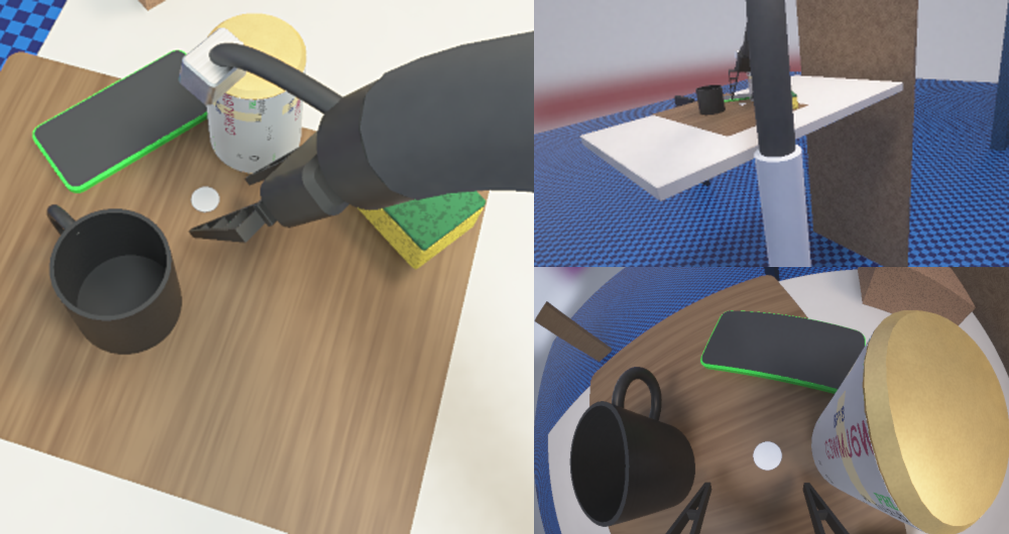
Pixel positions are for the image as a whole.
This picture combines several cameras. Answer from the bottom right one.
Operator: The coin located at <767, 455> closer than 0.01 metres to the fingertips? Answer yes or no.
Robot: no
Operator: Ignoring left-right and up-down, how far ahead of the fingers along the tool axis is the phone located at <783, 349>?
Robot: 0.069 metres
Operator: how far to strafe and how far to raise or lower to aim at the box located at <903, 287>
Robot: right 0.146 metres, up 0.169 metres
